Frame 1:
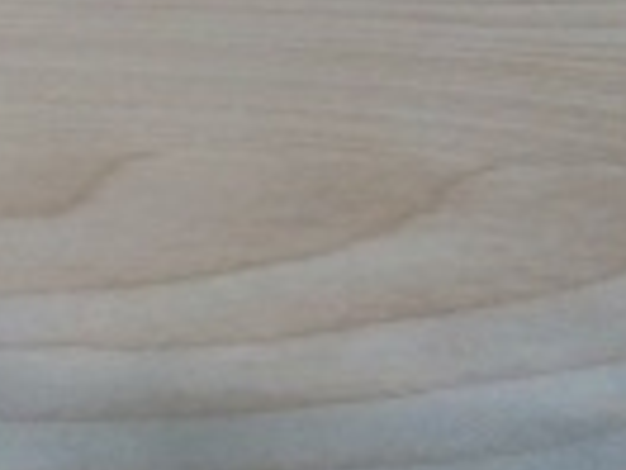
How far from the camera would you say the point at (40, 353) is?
about 13.8 centimeters

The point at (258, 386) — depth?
about 13.8 centimeters

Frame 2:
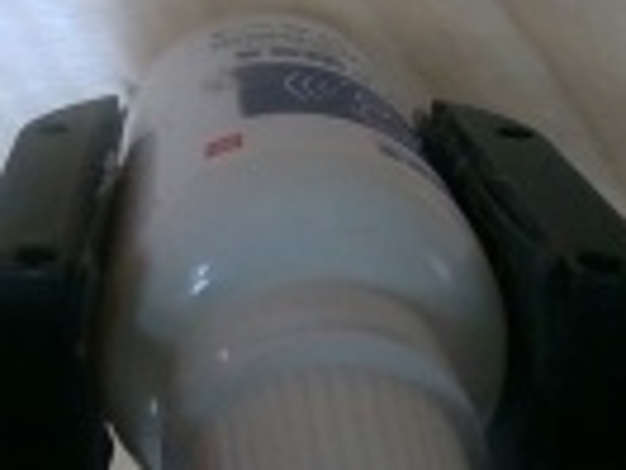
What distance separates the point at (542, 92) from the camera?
about 12.4 centimeters

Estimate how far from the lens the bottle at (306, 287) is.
about 7.4 centimeters

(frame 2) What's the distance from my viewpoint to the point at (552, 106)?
about 12.5 centimeters

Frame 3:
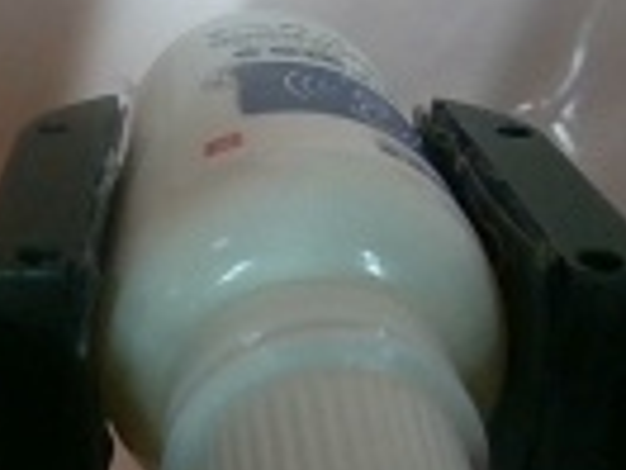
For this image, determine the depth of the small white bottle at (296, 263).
about 7.5 centimeters

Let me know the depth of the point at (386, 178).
about 7.9 centimeters

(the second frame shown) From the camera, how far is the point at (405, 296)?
about 7.6 centimeters

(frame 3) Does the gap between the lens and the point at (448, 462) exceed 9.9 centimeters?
no

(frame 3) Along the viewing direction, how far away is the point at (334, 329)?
about 7.0 centimeters

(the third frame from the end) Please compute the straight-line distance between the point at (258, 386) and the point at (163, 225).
about 3.0 centimeters

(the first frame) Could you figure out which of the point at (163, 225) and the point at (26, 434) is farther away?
the point at (163, 225)

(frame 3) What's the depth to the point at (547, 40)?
about 15.0 centimeters

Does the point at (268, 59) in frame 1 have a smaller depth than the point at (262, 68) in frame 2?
no

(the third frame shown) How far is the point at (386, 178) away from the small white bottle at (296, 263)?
about 1.0 centimeters

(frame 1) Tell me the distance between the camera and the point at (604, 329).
about 14.8 centimeters

